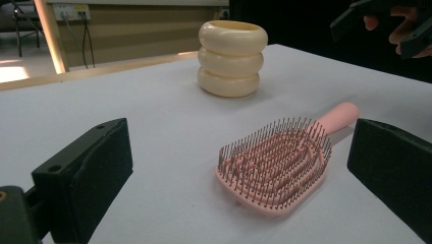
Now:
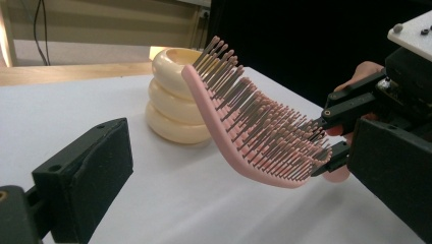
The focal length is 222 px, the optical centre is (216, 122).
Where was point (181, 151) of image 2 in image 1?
[232, 103]
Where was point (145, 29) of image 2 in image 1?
[172, 38]
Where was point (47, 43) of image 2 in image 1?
[94, 65]
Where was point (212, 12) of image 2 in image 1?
[231, 9]
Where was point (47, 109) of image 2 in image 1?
[124, 87]
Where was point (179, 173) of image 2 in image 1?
[234, 116]
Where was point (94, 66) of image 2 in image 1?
[145, 61]
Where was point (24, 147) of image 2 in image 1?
[119, 108]
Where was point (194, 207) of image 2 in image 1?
[252, 134]
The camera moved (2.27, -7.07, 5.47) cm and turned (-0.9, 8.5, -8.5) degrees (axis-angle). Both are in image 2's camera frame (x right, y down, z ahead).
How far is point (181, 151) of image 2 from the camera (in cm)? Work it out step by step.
Same point in image 1: (232, 103)
Lens distortion: small
With the camera's turn undone = (232, 103) rotated by (0.9, -8.5, 8.5) degrees = (202, 100)
Shift in y = 100 - 151 = -51 px
Pixels from centre = 100 - 122 = -22 px
Depth = (focal length * move down - pixels from centre * move ahead) / shift = (222 * (-7.07) - (-22) * 5.47) / (-51) = (-1569.54 - (-120.34)) / (-51) = -1449.2 / (-51) = 28.4 cm
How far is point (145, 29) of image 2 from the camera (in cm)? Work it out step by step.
Same point in image 1: (172, 38)
Lens distortion: small
With the camera's turn undone = (172, 38) rotated by (0.9, -8.5, 8.5) degrees = (150, 22)
Shift in y = 22 - 29 = -7 px, too small to triangulate
Estimated depth ≈ 155.7 cm
